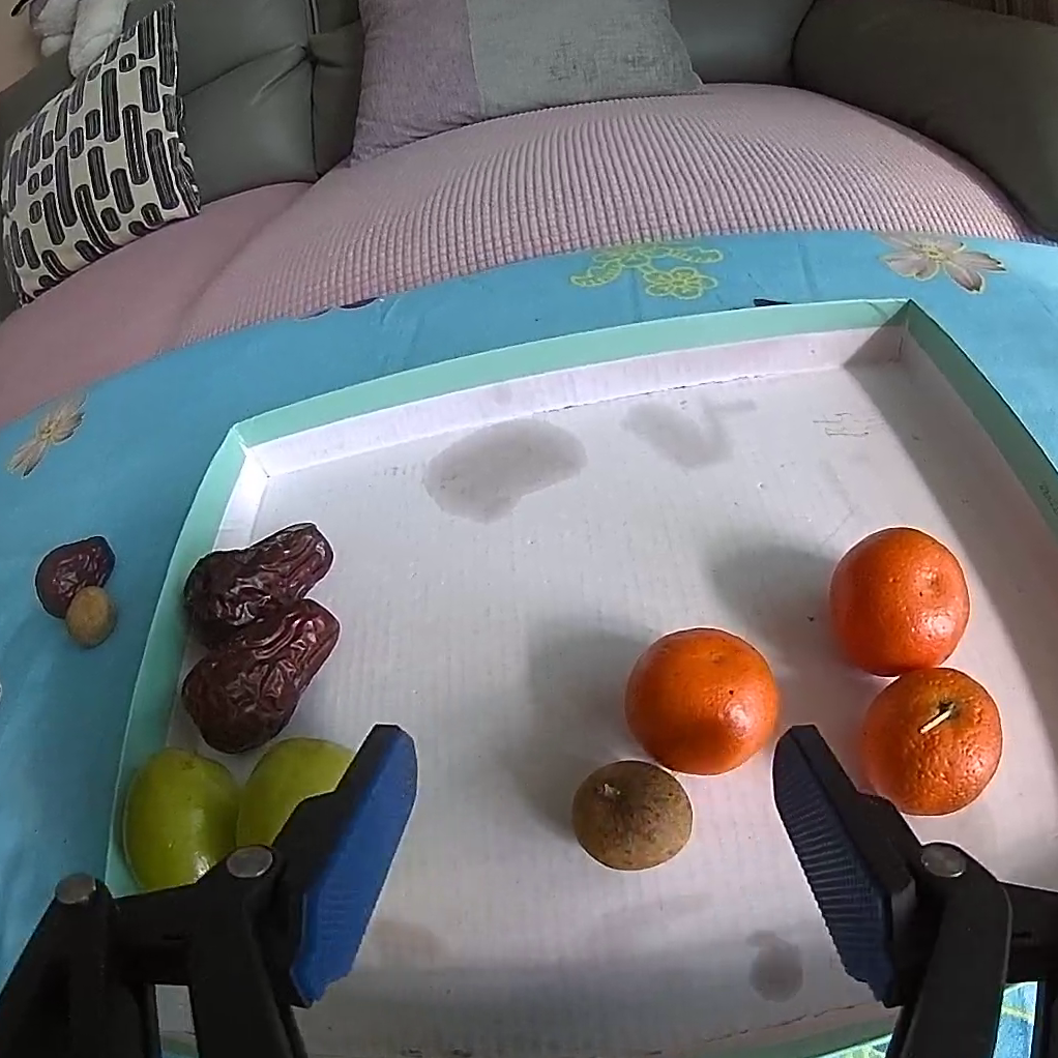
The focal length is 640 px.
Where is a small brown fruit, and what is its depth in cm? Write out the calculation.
Position in the image: (632, 814)
Edges: (571, 815), (693, 815)
Span in the image = 693 - 571 = 122 px
Real span: about 2.6 cm
Depth = focal length * real span / span in the image = 640 * 2.6 / 122 = 13.6 cm
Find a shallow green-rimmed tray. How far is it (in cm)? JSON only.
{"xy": [988, 399], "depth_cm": 18.4}
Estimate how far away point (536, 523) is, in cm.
20.7
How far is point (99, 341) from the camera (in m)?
0.444
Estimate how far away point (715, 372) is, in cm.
23.6
